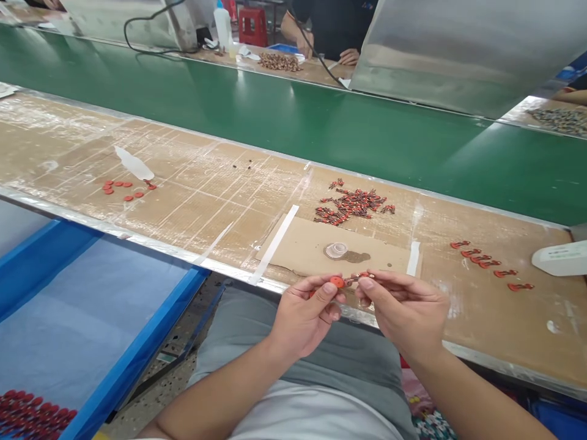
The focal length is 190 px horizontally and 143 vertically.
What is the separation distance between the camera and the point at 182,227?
38.6 centimetres

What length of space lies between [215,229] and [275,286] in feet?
0.634

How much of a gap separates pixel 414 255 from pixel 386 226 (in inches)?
3.66

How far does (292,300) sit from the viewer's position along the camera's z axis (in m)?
0.247

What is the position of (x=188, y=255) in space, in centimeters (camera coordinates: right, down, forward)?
(-20.2, 9.0, 35.6)

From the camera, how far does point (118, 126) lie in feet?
1.814

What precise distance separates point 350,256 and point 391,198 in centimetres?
24.1

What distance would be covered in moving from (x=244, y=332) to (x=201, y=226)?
1.067 ft

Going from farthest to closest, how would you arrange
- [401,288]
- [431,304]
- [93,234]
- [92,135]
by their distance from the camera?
[93,234]
[92,135]
[401,288]
[431,304]

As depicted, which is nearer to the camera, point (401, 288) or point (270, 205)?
point (401, 288)

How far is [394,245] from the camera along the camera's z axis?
406 millimetres

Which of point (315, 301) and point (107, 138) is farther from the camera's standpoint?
point (107, 138)

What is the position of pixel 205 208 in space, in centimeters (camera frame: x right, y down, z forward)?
(-19.5, -3.4, 41.5)

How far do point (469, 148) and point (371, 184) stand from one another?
510mm

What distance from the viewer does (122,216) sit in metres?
0.392

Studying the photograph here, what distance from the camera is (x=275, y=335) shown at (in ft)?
0.742

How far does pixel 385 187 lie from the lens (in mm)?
507

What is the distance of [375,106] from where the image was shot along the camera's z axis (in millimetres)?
798

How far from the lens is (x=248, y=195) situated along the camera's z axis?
0.448m

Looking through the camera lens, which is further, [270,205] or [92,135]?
[92,135]

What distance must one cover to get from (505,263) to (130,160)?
0.838 m

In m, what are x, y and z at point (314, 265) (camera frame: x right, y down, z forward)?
(0.038, 0.113, 0.352)

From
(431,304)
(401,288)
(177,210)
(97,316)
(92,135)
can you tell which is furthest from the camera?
(92,135)
